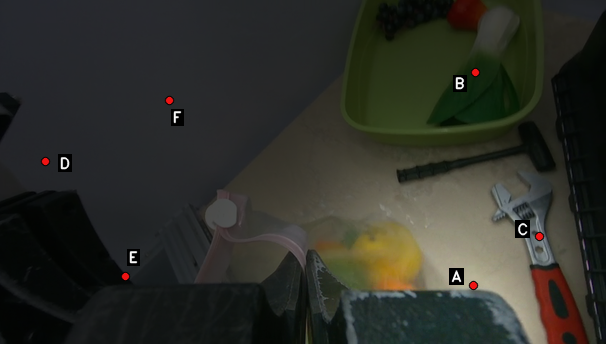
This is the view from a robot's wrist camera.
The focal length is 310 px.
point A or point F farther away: Point F
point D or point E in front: Point E
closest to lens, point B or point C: Point C
